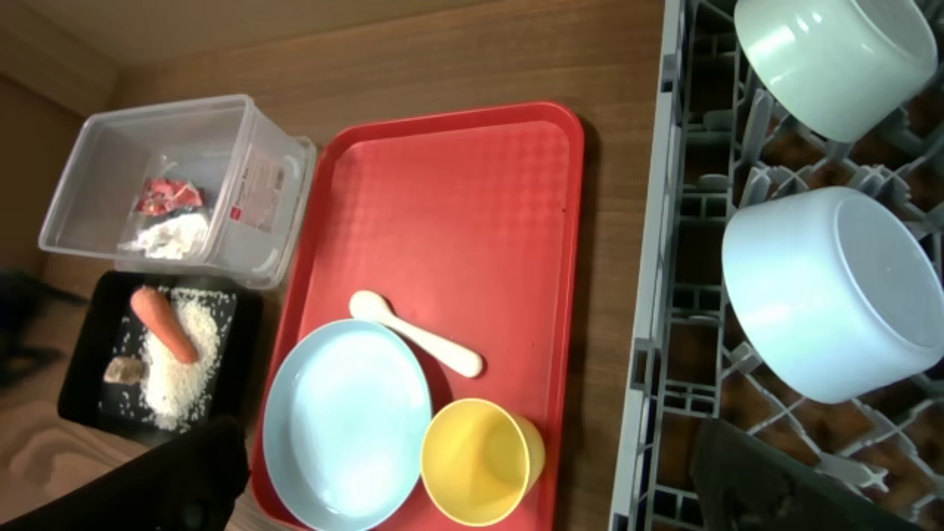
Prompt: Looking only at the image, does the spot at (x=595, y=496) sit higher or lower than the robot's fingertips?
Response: lower

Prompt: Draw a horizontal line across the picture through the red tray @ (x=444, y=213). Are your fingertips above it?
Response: no

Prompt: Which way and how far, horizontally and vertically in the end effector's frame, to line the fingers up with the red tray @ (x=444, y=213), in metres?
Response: left 0.025 and down 0.078

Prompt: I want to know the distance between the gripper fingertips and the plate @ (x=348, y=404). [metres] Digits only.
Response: 0.386

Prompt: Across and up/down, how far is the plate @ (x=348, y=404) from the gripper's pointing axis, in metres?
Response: left 0.114 and down 0.237

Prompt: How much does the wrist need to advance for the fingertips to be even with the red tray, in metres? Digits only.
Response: 0.376

